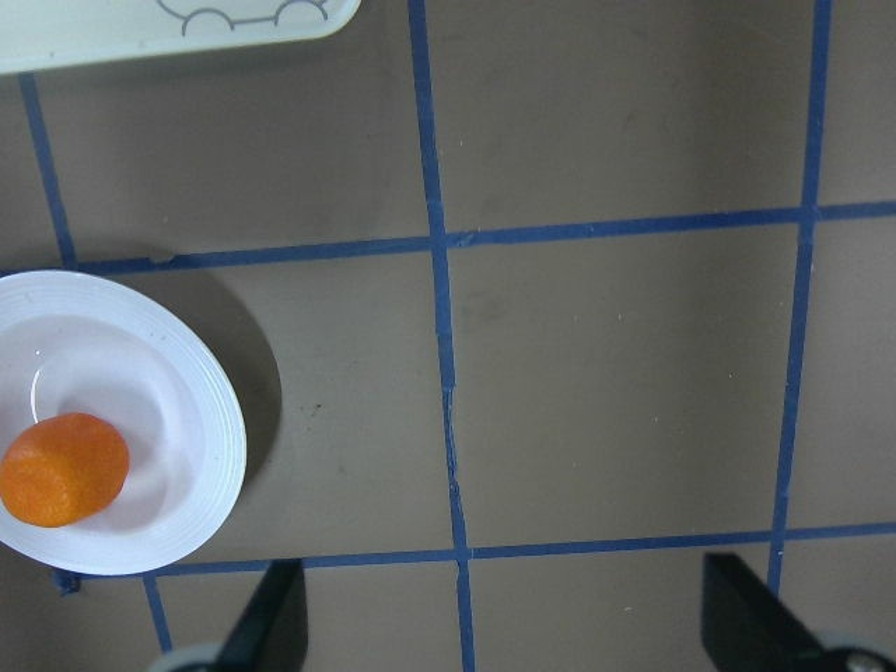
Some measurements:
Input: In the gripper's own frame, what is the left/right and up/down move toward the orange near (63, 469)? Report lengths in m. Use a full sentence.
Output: Aligning the claw with the orange near (63, 469) in the gripper's frame takes 0.253 metres to the left and 0.052 metres down.
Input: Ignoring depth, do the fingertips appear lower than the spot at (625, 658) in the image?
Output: No.
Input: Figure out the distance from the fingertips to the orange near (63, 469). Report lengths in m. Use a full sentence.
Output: Right now, the orange near (63, 469) is 0.352 metres from the gripper tips.
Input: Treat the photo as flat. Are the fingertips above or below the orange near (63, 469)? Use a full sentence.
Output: In the photo, the fingertips are below the orange near (63, 469).
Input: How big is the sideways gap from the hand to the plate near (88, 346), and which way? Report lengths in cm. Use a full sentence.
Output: The off-center distance of the plate near (88, 346) from the gripper centerline is 25.5 centimetres to the left.
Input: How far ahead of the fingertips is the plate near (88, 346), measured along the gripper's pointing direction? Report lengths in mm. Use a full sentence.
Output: The approach depth from the fingertips to the plate near (88, 346) is about 279 millimetres.
